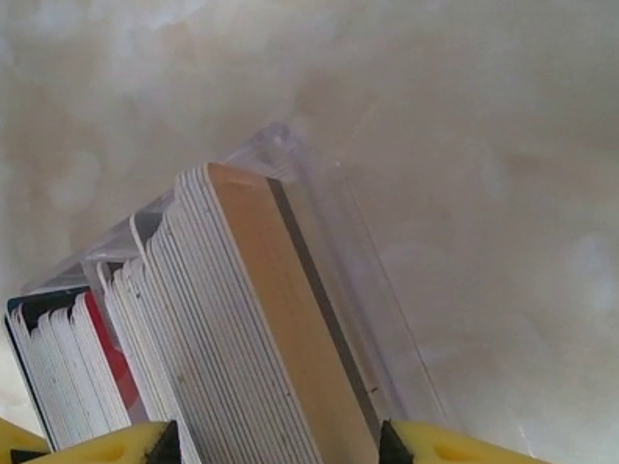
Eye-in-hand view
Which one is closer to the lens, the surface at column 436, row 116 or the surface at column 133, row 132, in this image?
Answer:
The surface at column 436, row 116
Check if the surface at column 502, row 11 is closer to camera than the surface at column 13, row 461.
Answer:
Yes
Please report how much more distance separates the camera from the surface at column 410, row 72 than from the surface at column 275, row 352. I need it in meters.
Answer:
Approximately 0.05 m
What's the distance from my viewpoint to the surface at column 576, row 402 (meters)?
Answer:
Approximately 0.15 m
